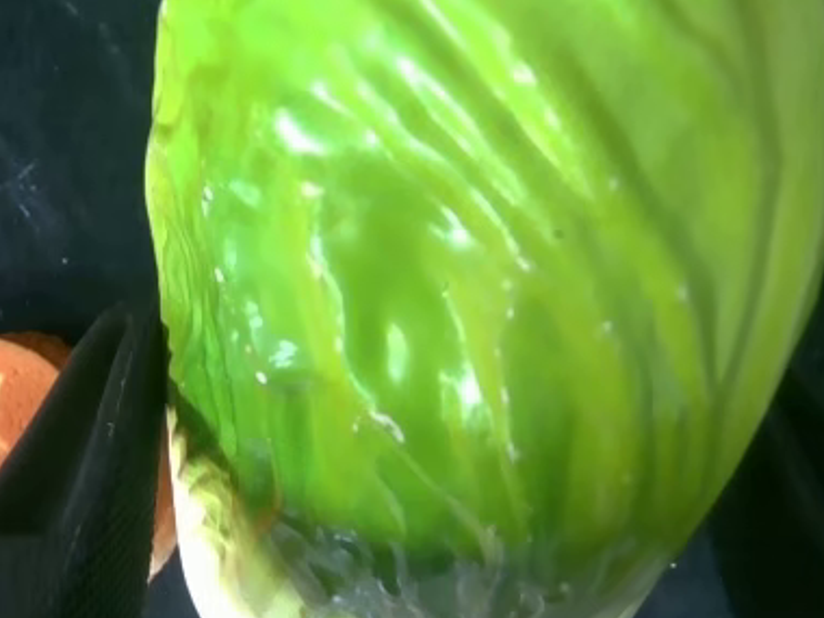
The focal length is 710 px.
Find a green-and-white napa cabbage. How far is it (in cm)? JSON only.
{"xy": [506, 235], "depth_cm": 6.7}
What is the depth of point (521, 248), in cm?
6.7
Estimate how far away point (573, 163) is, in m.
0.065
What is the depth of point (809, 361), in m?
0.130
